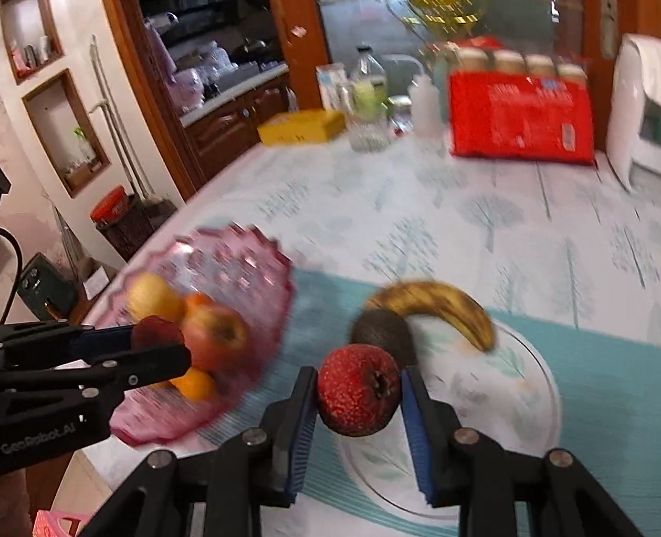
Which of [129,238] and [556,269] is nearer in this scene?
[556,269]

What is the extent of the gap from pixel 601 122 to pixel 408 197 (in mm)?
488

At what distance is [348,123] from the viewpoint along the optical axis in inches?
23.49

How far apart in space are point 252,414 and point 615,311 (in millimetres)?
409

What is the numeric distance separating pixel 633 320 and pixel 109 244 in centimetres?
190.8

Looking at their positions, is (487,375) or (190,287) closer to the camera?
(487,375)

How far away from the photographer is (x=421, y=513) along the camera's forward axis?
0.612 feet

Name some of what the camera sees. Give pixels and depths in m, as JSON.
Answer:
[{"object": "round placemat", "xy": [521, 392], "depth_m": 0.233}, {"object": "brown-spotted banana", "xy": [442, 306], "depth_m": 0.291}, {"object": "bumpy red lychee", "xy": [358, 390], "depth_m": 0.101}, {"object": "dark avocado", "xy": [384, 335], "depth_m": 0.256}]

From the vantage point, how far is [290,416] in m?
0.088

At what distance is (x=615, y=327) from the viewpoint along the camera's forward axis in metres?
0.242

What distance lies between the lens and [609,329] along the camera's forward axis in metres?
0.242

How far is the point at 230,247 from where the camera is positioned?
1.254ft

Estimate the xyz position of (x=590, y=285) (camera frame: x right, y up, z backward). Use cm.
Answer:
(30.4, -1.4, -28.6)

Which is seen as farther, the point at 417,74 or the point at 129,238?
the point at 129,238

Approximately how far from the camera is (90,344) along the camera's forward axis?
141 millimetres

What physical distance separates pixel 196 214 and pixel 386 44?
22.73 inches

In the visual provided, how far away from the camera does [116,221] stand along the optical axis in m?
1.184

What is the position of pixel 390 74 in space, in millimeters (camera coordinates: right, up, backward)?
(122, 433, -612)
